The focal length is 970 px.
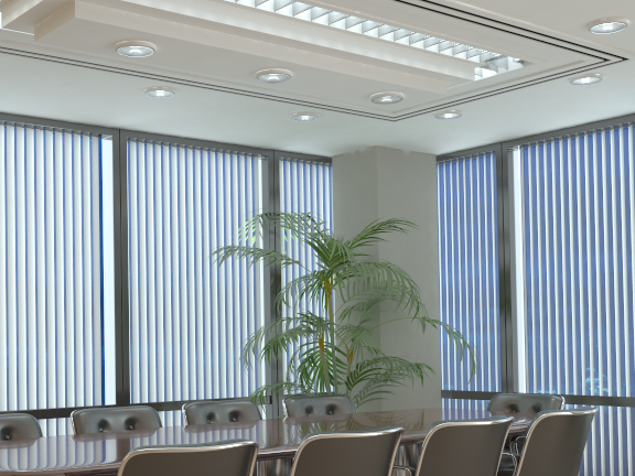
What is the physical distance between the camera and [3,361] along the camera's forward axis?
23.7ft

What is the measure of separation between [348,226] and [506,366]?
6.33ft

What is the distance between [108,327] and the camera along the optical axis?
784cm

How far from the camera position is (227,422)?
20.4 ft

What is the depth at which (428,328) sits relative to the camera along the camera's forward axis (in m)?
9.24

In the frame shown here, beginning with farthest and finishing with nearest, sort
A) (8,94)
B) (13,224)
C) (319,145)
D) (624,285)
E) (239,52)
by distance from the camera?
1. (319,145)
2. (624,285)
3. (13,224)
4. (8,94)
5. (239,52)

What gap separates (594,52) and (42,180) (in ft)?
13.6

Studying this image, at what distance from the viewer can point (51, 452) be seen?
4573mm

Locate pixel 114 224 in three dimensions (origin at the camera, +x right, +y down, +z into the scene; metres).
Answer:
(-1.66, -0.11, 7.86)

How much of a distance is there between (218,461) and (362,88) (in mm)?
3049

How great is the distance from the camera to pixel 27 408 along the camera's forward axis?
735 centimetres

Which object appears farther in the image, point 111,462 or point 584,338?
point 584,338

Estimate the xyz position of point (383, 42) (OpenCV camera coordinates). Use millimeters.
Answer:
(383, -1157, 5938)

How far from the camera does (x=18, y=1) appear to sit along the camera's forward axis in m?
4.95

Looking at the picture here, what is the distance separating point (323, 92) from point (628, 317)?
346 centimetres

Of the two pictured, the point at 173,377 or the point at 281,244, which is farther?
the point at 281,244

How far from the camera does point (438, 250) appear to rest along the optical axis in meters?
9.69

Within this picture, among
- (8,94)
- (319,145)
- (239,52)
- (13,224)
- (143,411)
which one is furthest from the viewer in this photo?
(319,145)

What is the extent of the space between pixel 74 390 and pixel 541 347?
4061 mm

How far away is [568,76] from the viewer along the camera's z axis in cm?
680

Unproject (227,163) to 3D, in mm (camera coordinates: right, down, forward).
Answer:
(-814, -667, 8812)

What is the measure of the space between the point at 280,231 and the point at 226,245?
2.12 ft

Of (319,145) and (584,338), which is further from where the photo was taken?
(319,145)
